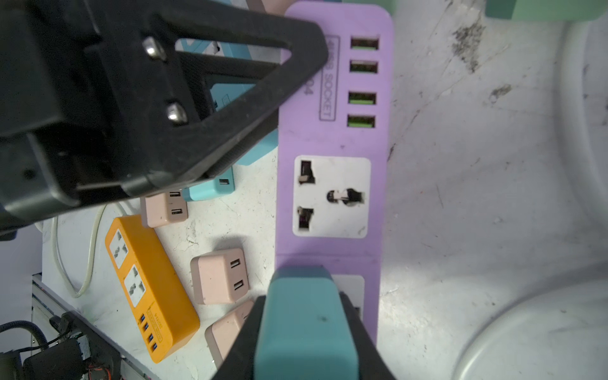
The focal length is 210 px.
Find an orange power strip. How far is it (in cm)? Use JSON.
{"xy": [148, 289], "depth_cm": 22.7}
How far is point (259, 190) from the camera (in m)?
0.199
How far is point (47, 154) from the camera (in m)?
0.054
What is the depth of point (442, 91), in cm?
13.5
